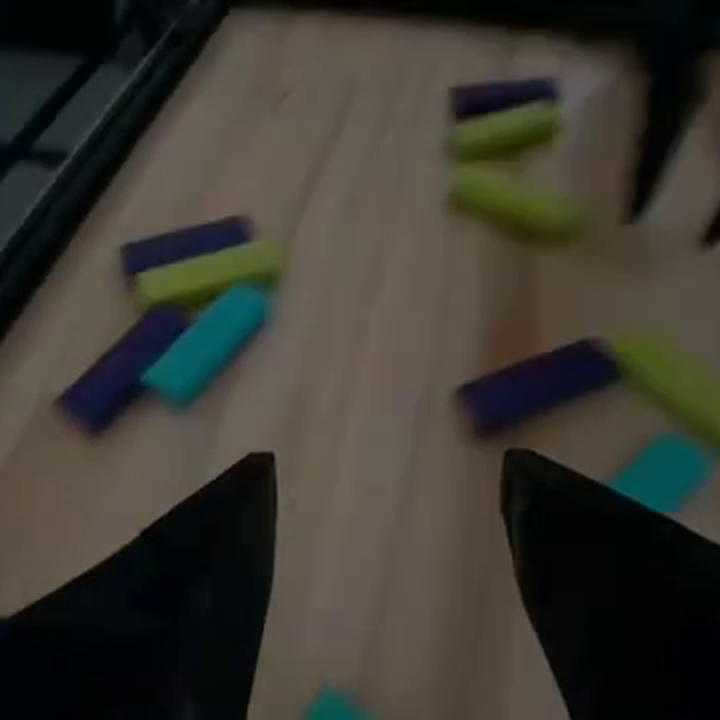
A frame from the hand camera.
Query: 30 in forward along the gripper axis — would that still leave it short of the small yellow-green oblong block seen at (491, 137)?
1: No 2: Yes
Result: 1
Query: Robot, how far are your fingertips from the purple block seen at (565, 373)?
1: 8.8 in 2: 5.2 in
Result: 1
Query: In the gripper frame, how far must I translate up or down so I'm aligned with the small yellow-green oblong block seen at (491, 137)?
1: 2.0 in up 2: 2.0 in down
Result: 1
Query: Work out how far left or right the small yellow-green oblong block seen at (491, 137) is from the claw.
1: 3.6 in right 2: 3.6 in left
Result: 1
